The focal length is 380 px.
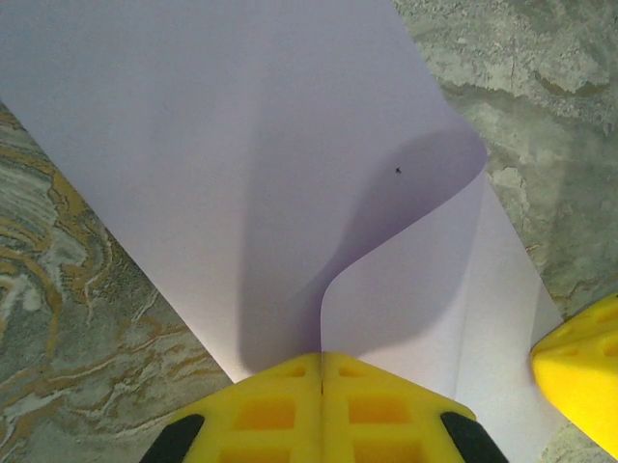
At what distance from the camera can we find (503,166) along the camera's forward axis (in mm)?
126

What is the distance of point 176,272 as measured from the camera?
8.9 centimetres

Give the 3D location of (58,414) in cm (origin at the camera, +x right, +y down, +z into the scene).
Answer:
(-5.5, 3.9, 8.0)

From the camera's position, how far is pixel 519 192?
0.129 m

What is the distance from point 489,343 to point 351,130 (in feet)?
0.269

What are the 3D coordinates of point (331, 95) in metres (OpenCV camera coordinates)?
(0.005, -0.037, 0.103)

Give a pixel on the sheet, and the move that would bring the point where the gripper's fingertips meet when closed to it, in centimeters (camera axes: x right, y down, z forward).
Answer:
(232,145), offset (-2.1, -5.6, 0.0)

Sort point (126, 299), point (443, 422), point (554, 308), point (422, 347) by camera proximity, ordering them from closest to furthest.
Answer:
point (443, 422)
point (126, 299)
point (422, 347)
point (554, 308)

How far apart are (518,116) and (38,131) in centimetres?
13.9

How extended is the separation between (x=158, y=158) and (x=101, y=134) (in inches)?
0.50

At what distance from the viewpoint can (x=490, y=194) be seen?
124mm

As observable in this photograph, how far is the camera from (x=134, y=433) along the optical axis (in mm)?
86

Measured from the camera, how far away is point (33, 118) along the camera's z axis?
0.079m

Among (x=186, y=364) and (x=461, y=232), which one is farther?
(x=461, y=232)

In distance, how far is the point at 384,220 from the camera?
0.106m

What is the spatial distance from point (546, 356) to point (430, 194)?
2.62 inches

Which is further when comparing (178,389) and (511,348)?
(511,348)

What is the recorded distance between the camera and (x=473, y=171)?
118 mm
